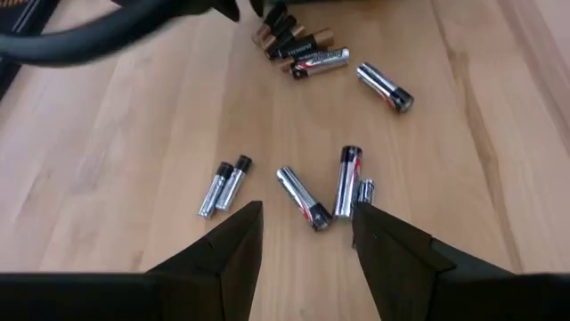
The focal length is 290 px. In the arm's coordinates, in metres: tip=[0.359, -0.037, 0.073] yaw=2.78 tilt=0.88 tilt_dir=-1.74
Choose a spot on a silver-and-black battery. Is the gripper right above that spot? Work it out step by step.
Silver-and-black battery: at (313, 210)
Spot straight below the gripper: (334, 256)
Offset right in the image ≈ -0.010 m
Offset up in the image ≈ 0.025 m
Image right, in the arm's axes = (cos(yaw), sin(yaw)) = (cos(2.78), sin(2.78)) = (-0.935, 0.354)
Image up, in the arm's axes = (-sin(yaw), cos(yaw)) = (-0.354, -0.935)
Move = offset right · image right + offset up · image up = -0.010 · (-0.935, 0.354) + 0.025 · (-0.354, -0.935) = (0.001, -0.027) m
Target = tip + move = (0.359, -0.037) + (0.001, -0.027) = (0.360, -0.064) m
Length of the move = √(0.001² + (-0.027)²) = 0.027 m
Lined up (within 0.02 m)? 0.027 ≥ 0.02, so no
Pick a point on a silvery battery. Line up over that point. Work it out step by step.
Silvery battery: at (351, 154)
Spot straight below the gripper: (334, 256)
Offset right in the image ≈ 0.017 m
Offset up in the image ≈ 0.062 m
Image right, in the arm's axes = (cos(yaw), sin(yaw)) = (cos(2.78), sin(2.78)) = (-0.935, 0.354)
Image up, in the arm's axes = (-sin(yaw), cos(yaw)) = (-0.354, -0.935)
Move = offset right · image right + offset up · image up = 0.017 · (-0.935, 0.354) + 0.062 · (-0.354, -0.935) = (-0.038, -0.052) m
Target = tip + move = (0.359, -0.037) + (-0.038, -0.052) = (0.321, -0.089) m
Length of the move = √((-0.038)² + (-0.052)²) = 0.064 m
Already lined up (within 0.02 m)? 0.064 ≥ 0.02, so no
